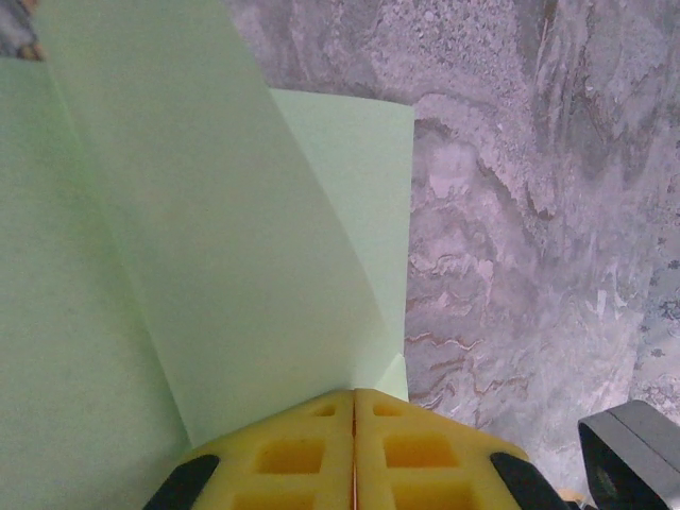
In camera coordinates, the spot at (541, 464) has a depth of 9.6 inches.
In camera coordinates, the spot at (125, 261) has a depth of 2.2 inches.
In camera coordinates, the spot at (492, 312) has a depth of 6.0 inches.
In camera coordinates, the spot at (557, 364) has a depth of 9.1 inches.
In camera coordinates, the spot at (217, 185) has a depth of 2.4 inches.
In camera coordinates, the spot at (281, 49) has a depth of 2.7 inches.
From the viewpoint of this photo, the spot at (622, 494) is 5.2 inches away.
